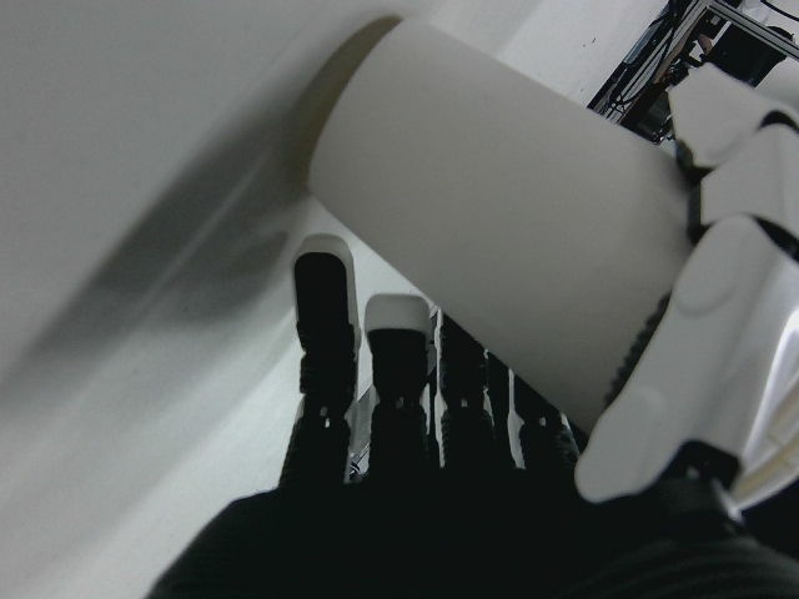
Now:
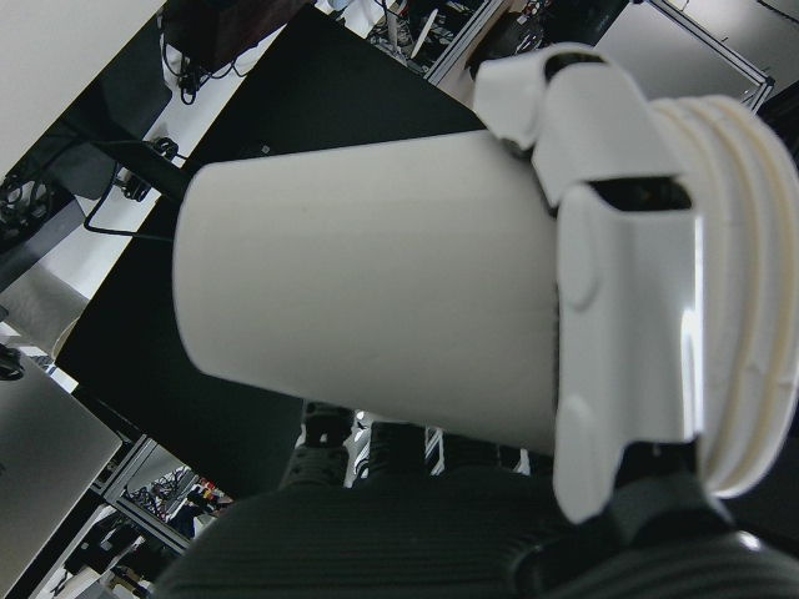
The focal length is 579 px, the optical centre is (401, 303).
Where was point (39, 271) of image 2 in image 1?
hidden
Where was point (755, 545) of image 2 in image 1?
on the gripper
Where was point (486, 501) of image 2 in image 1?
on the gripper
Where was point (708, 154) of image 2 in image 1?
out of view
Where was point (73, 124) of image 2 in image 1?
hidden
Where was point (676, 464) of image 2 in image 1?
on the gripper
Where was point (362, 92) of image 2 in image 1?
hidden
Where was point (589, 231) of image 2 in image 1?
moved
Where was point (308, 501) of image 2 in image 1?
on the gripper
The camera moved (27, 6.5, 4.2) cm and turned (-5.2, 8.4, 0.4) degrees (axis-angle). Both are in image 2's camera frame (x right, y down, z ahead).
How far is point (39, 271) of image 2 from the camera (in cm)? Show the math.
Same point in image 1: hidden, so can't triangulate
Depth by eye ~ 72.7 cm
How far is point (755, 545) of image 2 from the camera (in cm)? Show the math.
Same point in image 1: it moves with the camera, so can't triangulate
Depth by eye ~ 7.0 cm
